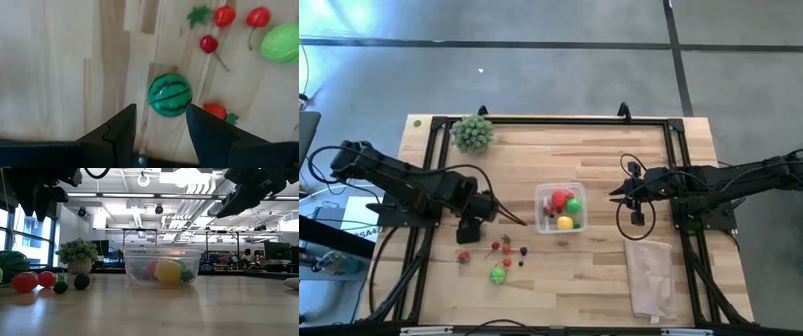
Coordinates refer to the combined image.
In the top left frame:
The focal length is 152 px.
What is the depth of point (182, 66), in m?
0.229
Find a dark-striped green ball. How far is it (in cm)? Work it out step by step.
Position in the image: (170, 95)
Endpoints: (158, 113), (181, 75)
Span in pixels = sqrt((181 - 158)**2 + (113 - 75)**2) = 44 px
Actual span ~ 6.0 cm
Depth = focal length * actual span / span in pixels = 152 * 6.0 / 44 = 20.7 cm
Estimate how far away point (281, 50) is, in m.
0.194
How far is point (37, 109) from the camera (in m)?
0.264
